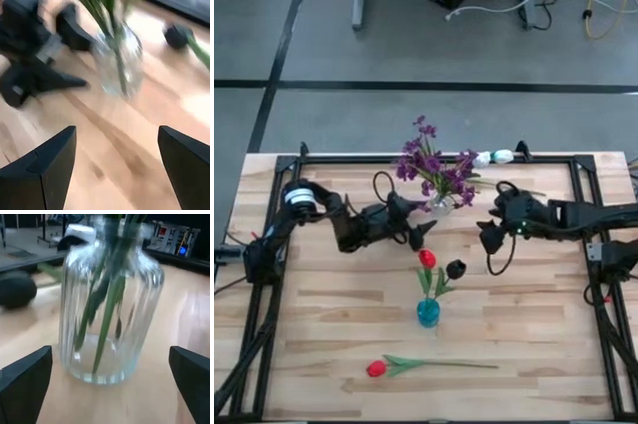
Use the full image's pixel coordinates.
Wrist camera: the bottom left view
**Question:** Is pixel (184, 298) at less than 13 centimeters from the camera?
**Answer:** No

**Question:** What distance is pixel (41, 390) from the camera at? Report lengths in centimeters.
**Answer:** Somewhere near 8.8 centimeters.

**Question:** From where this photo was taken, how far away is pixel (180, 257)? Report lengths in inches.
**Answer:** Depth: 20.3 inches.

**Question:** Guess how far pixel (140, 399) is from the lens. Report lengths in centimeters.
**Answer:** Roughly 12.2 centimeters.

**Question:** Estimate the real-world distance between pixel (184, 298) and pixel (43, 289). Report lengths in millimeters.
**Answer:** It comes to 210 millimeters.

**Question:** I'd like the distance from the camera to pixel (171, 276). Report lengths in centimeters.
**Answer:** Approximately 39.9 centimeters.

